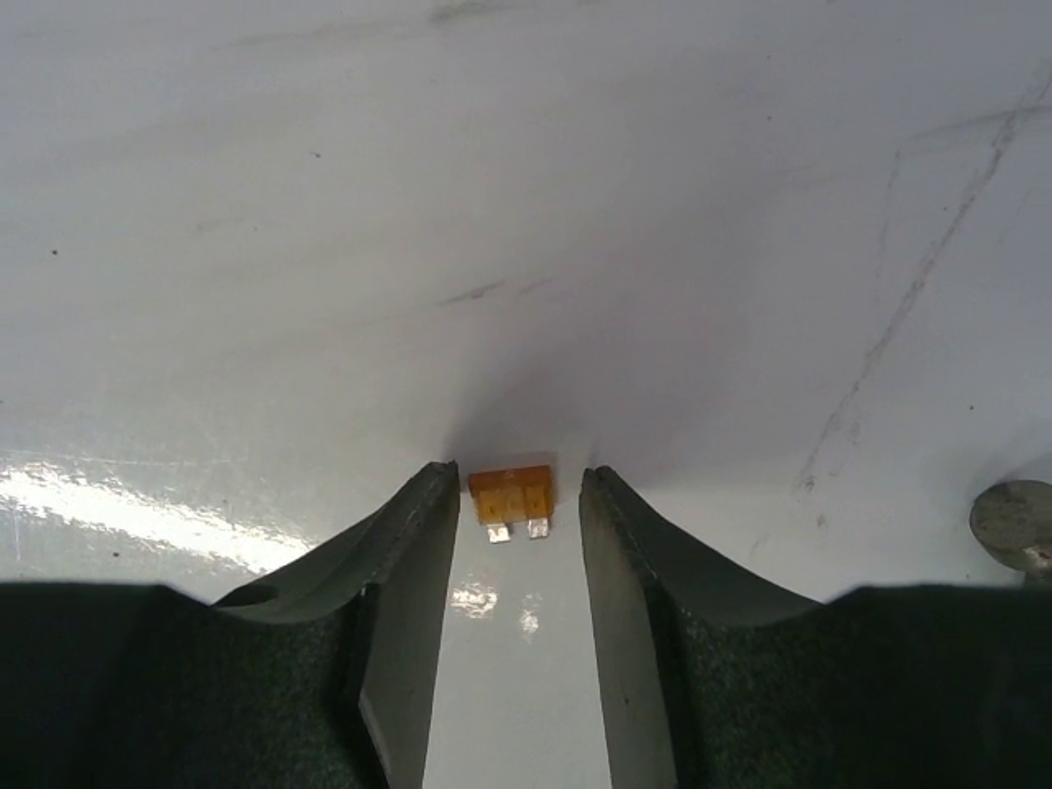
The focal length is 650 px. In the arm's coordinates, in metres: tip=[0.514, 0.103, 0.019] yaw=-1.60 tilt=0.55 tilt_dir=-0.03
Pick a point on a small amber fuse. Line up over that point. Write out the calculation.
Small amber fuse: at (510, 497)
Going straight down, the gripper lands at: (506, 476)
Error right in the image ≈ 0.001 m
Error up in the image ≈ -0.004 m
Image right, in the arm's axes = (cos(yaw), sin(yaw)) = (cos(-1.60), sin(-1.60)) = (-0.029, -1.000)
Image up, in the arm's axes = (-sin(yaw), cos(yaw)) = (1.000, -0.029)
Move = error right × image right + error up × image up = 0.001 × (-0.029, -1.000) + (-0.004) × (1.000, -0.029) = (-0.004, -0.001) m
Target = tip + move = (0.514, 0.103) + (-0.004, -0.001) = (0.510, 0.102) m
Length of the move = √((-0.004)² + (-0.001)²) = 0.004 m
Lined up to begin with (within 0.02 m)? 0.004 < 0.02, so yes
